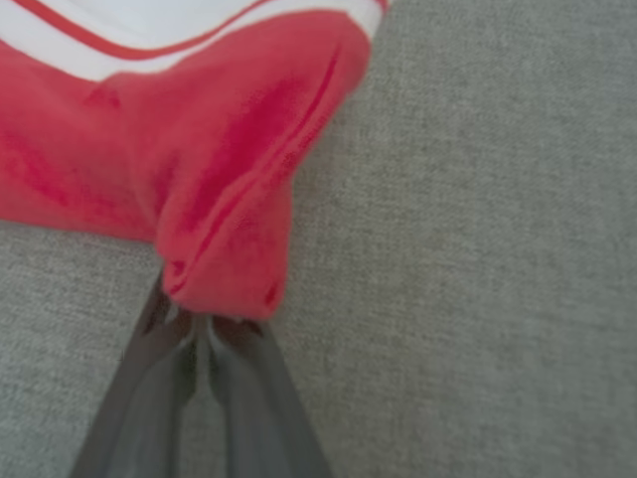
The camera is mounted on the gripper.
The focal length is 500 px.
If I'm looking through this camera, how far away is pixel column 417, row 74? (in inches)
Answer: approx. 5.0 in
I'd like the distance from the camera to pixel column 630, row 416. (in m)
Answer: approx. 0.099 m
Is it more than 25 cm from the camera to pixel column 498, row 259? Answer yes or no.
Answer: no
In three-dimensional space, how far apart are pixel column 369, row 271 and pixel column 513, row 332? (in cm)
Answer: approx. 2.8 cm
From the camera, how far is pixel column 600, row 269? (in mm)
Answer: approx. 110 mm
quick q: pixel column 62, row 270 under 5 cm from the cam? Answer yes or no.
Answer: no
